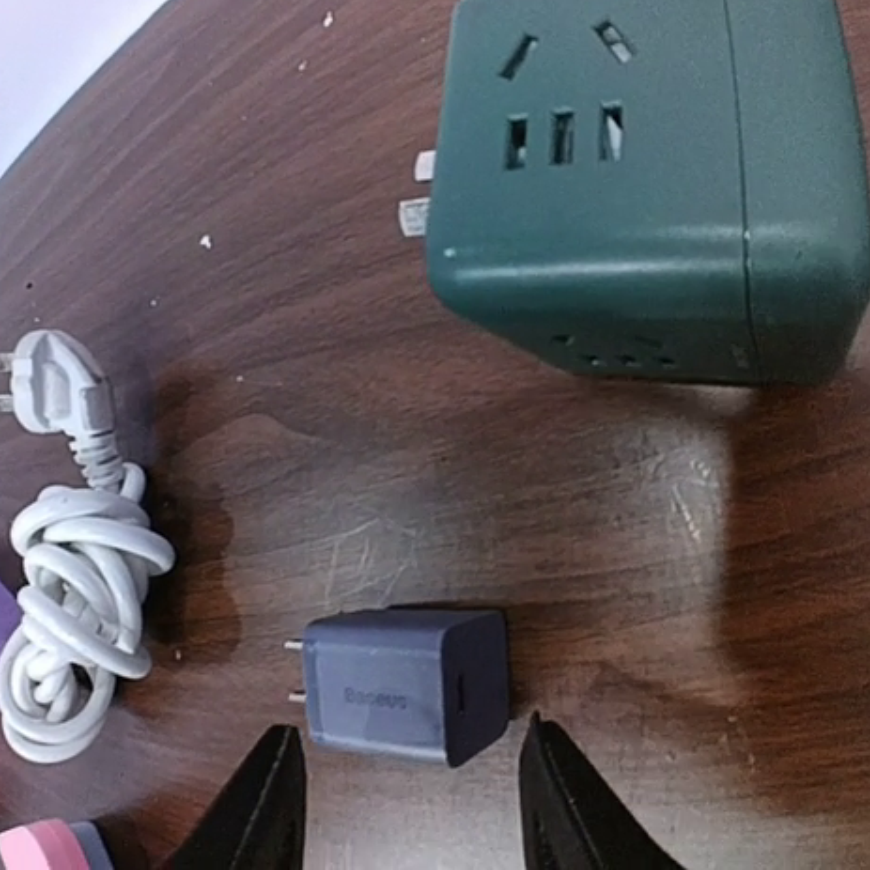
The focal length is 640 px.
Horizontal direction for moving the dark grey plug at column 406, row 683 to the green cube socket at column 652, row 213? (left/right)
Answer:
Right
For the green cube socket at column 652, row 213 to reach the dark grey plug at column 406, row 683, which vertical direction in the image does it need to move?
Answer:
Down
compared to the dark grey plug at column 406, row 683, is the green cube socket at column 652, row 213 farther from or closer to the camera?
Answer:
Closer
